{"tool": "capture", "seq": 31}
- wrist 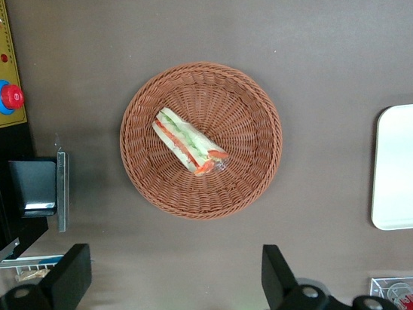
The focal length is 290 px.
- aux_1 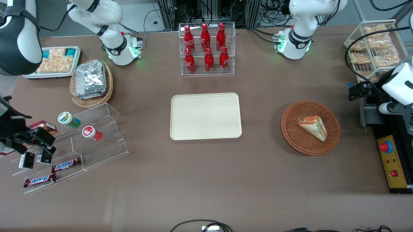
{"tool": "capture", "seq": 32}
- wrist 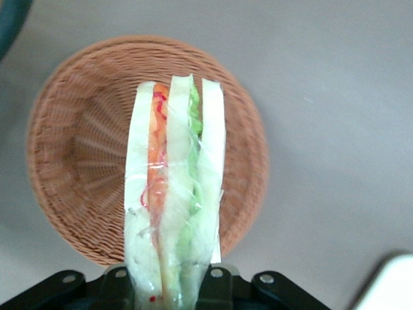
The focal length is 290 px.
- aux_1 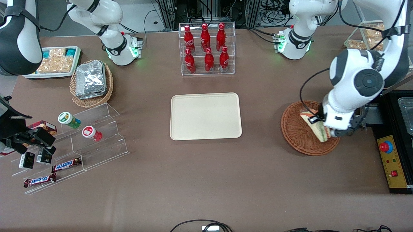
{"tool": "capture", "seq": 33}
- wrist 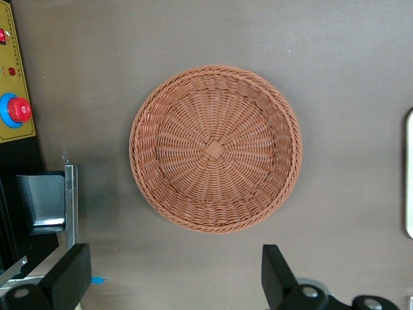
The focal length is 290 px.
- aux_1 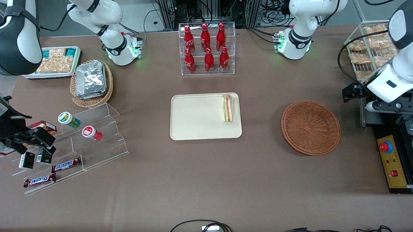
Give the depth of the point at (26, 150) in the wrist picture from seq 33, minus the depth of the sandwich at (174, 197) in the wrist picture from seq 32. 39.6cm.
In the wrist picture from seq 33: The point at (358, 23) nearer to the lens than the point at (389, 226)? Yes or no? Yes.
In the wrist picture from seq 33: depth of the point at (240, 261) 60.6cm.
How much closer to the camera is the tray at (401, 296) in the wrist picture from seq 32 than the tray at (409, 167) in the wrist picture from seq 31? 19.7cm.
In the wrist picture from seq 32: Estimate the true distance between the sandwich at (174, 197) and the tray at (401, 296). 42.7cm.
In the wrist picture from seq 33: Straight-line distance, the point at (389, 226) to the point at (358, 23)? 38.0cm.
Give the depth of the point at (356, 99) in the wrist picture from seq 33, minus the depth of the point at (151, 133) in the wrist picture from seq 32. 39.0cm.
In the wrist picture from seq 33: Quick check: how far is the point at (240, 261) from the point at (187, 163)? 23.8cm.
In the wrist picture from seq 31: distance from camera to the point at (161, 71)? 54.6cm.
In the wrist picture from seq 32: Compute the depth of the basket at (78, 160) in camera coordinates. 39.2cm.
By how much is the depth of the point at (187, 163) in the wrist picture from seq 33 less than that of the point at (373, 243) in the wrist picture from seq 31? 10.1cm.
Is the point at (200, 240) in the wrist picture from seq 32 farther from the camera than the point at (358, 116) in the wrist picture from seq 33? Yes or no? No.
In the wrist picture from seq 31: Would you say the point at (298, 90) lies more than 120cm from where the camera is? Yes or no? No.
